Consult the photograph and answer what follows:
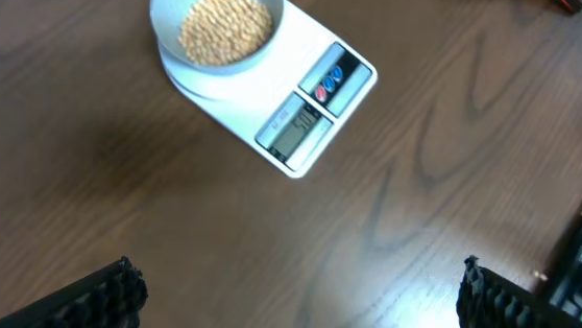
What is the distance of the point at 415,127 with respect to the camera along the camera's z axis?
0.38 meters

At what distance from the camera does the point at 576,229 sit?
1.170 feet

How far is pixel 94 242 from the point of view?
0.35 meters

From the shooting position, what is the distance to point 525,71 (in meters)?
0.39

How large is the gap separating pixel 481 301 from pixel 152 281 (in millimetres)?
332

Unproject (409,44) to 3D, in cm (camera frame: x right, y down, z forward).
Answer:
(13.9, -14.1, 39.3)

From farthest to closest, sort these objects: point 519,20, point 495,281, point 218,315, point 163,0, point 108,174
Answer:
point 519,20 > point 108,174 > point 218,315 > point 163,0 > point 495,281

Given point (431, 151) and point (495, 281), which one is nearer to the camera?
point (495, 281)

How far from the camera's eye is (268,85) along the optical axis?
35.7 cm

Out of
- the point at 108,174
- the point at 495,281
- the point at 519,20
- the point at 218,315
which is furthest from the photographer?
the point at 519,20

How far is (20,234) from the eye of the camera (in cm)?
35.4

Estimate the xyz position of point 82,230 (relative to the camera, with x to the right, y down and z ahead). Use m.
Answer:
(-0.215, 0.068, 0.355)

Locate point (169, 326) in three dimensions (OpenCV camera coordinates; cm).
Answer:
(-12.1, 16.1, 33.9)

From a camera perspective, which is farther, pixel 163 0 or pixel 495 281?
pixel 163 0

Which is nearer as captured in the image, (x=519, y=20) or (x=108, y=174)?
(x=108, y=174)

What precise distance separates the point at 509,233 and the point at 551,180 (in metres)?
0.08

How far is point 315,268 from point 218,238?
0.10 metres

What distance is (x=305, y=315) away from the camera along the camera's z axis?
0.34 metres

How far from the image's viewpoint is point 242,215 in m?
0.36

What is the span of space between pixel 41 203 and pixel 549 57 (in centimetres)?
59.6

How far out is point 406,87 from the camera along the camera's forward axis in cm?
38.4

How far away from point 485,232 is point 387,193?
0.11m

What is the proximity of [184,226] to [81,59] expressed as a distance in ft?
0.73
